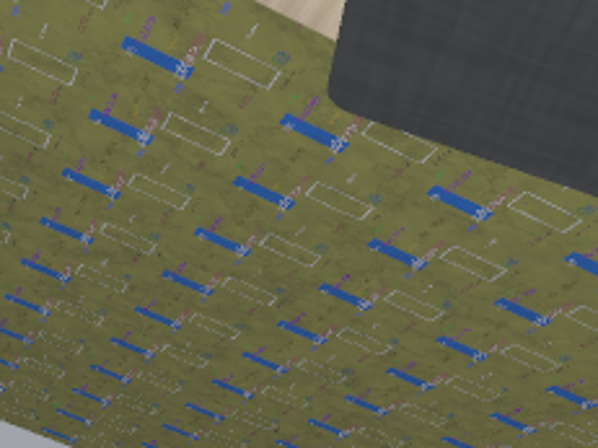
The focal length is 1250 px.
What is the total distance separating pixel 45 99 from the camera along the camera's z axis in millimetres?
2402

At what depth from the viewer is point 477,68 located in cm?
44.7

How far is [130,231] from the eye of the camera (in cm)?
281.2

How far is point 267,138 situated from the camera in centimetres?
225.7

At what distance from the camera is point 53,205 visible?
9.255ft

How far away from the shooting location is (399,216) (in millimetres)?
2352

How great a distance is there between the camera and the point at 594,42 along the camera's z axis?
1.351ft
